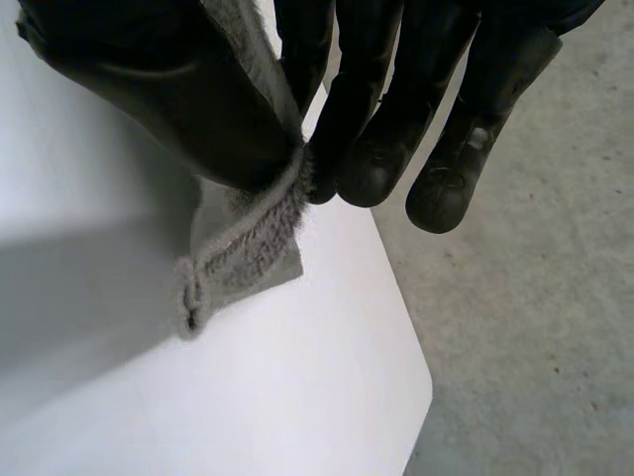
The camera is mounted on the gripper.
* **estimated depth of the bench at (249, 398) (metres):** 0.345
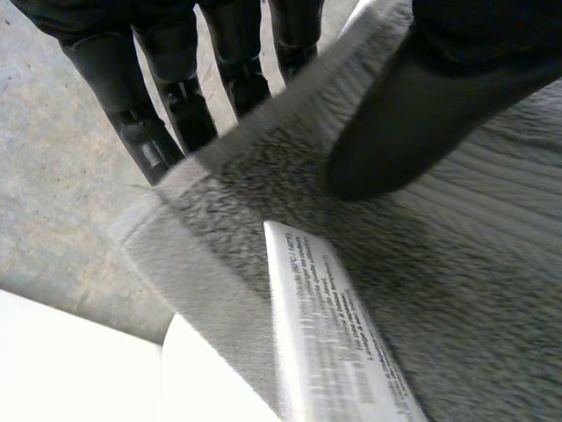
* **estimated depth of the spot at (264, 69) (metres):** 0.534
